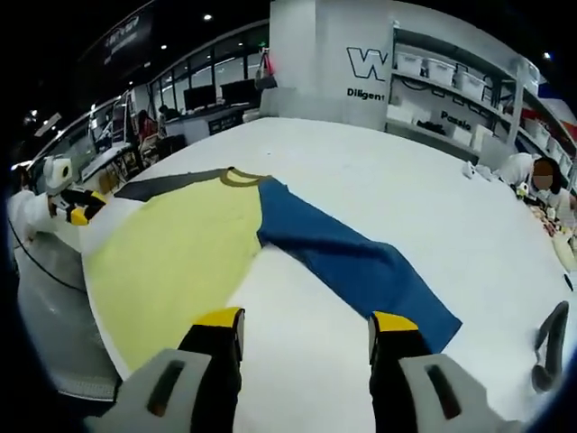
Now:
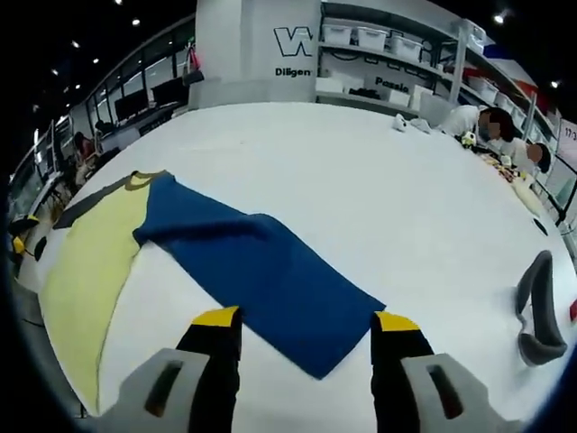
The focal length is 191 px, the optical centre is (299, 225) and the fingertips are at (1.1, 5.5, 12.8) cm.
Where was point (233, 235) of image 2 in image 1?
[363, 257]
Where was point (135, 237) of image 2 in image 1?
[259, 238]
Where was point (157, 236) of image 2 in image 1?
[282, 242]
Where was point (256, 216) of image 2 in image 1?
[382, 244]
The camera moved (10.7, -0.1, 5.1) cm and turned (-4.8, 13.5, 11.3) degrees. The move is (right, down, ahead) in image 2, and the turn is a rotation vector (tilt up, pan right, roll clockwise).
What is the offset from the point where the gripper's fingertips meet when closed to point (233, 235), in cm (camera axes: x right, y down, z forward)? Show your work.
In image 1: (363, 257)
Lens distortion: too large to triangulate
Depth ≈ 20.4 cm
Right of the camera ≈ -7.4 cm
Down from the camera ≈ 1.1 cm
From the fingertips = (right, down, depth) - fingertips = (-7.4, 1.1, 20.4) - (1.1, 5.5, 12.8) = (-8.5, -4.4, 7.6) cm
Is that point where the fingertips would close? no
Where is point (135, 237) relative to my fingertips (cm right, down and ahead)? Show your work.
In image 1: (259, 238)
Lens distortion: too large to triangulate
Depth ≈ 18.5 cm
Right of the camera ≈ -21.9 cm
Down from the camera ≈ 1.6 cm
From the fingertips = (right, down, depth) - fingertips = (-21.9, 1.6, 18.5) - (1.1, 5.5, 12.8) = (-23.0, -3.9, 5.7) cm
Is that point where the fingertips would close? no
